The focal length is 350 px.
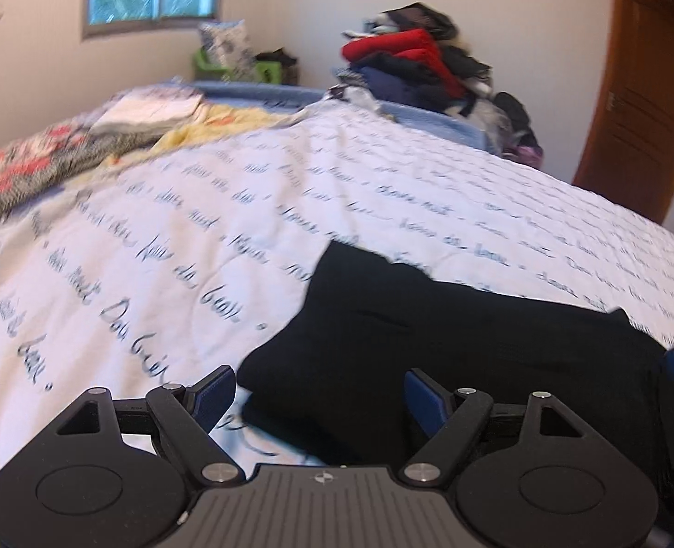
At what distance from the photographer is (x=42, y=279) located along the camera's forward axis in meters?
0.199

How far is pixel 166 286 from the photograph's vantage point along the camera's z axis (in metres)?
0.221

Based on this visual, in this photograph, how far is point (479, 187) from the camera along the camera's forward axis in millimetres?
473

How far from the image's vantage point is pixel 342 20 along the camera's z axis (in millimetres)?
1982

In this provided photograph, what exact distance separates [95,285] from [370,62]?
6.050 ft

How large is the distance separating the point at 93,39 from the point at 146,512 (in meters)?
2.107

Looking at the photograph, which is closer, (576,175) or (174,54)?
(174,54)

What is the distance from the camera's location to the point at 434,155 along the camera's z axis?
0.570 metres

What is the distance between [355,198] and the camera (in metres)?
0.379

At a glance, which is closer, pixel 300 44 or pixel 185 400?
pixel 185 400

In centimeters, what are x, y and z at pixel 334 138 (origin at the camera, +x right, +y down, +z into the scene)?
(-0.2, -22.7, 54.5)

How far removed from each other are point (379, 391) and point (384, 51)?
188.6cm

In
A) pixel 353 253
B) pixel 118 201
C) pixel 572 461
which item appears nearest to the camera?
pixel 572 461

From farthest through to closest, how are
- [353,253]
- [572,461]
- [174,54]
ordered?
1. [174,54]
2. [353,253]
3. [572,461]

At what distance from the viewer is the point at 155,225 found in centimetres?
27.5

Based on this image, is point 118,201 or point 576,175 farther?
point 576,175

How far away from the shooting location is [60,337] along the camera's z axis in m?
0.165

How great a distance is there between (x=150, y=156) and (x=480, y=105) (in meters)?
1.877

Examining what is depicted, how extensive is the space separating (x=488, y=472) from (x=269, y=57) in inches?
106.93

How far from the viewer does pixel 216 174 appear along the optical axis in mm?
374

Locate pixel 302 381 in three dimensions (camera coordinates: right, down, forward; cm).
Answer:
(-1.8, 5.5, 17.0)

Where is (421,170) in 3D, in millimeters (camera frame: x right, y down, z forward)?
(126, -154, 486)

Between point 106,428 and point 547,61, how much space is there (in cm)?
258.0
